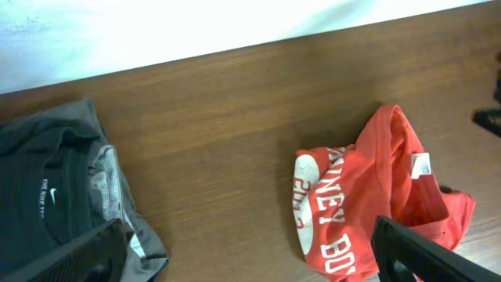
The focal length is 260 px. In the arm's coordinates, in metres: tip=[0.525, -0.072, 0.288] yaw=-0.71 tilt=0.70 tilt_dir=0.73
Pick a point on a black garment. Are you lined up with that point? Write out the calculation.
Black garment: at (48, 214)
Going straight down, the gripper lands at: (227, 210)
Gap right in the picture ≈ -0.205 m
Gap up in the picture ≈ -0.005 m
Picture right, in the arm's axes = (cos(yaw), sin(yaw)) = (cos(-0.71), sin(-0.71)) = (0.758, -0.652)
Picture up, in the arm's axes = (-sin(yaw), cos(yaw)) = (0.652, 0.758)
Move = gap right · picture right + gap up · picture up = -0.205 · (0.758, -0.652) + (-0.005) · (0.652, 0.758) = (-0.159, 0.130) m
Target = tip + move = (0.525, -0.072) + (-0.159, 0.130) = (0.366, 0.058) m
Length of the move = √((-0.159)² + 0.130²) = 0.205 m
Lined up (within 0.02 m)? 0.205 ≥ 0.02, so no
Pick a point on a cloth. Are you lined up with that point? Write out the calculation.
Cloth: at (355, 186)
Going straight down, the gripper lands at: (227, 210)
Gap right in the picture ≈ 0.183 m
Gap up in the picture ≈ 0.036 m
Picture right, in the arm's axes = (cos(yaw), sin(yaw)) = (cos(-0.71), sin(-0.71)) = (0.758, -0.652)
Picture up, in the arm's axes = (-sin(yaw), cos(yaw)) = (0.652, 0.758)
Move = gap right · picture right + gap up · picture up = 0.183 · (0.758, -0.652) + 0.036 · (0.652, 0.758) = (0.162, -0.092) m
Target = tip + move = (0.525, -0.072) + (0.162, -0.092) = (0.687, -0.164) m
Length of the move = √(0.162² + (-0.092)²) = 0.186 m
Lined up (within 0.02 m)? 0.186 ≥ 0.02, so no
